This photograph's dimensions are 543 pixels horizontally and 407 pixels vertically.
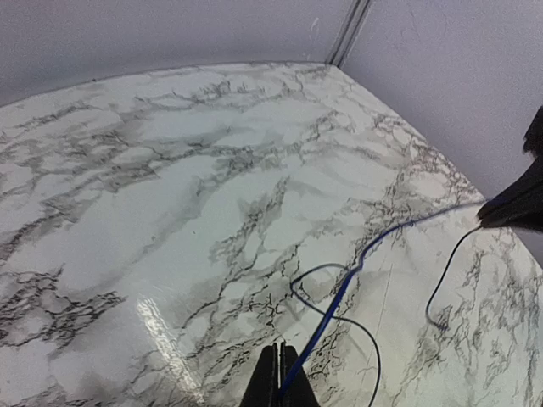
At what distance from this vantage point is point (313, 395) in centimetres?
6.3

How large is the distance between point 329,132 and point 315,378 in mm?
315

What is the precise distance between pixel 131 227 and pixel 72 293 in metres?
0.07

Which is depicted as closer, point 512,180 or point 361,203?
point 361,203

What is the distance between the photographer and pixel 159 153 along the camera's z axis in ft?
0.89

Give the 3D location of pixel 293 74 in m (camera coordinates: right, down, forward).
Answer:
(0.030, -0.251, 0.493)

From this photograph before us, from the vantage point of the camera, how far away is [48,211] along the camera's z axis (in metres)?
0.19

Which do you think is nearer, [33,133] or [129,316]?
[129,316]

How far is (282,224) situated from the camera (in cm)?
26.0

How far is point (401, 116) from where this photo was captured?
576 millimetres

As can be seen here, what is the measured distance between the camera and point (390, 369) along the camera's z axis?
0.643 feet

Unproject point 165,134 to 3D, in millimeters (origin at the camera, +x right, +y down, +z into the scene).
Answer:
(-122, -82, 292)

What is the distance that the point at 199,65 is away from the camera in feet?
1.44

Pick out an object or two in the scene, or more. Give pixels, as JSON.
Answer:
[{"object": "thin black strand", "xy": [430, 297]}]

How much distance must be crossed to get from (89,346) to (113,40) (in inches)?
15.53

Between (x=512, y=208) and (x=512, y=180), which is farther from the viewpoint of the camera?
(x=512, y=180)

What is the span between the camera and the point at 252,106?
0.38 metres

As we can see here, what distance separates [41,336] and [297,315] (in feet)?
0.62
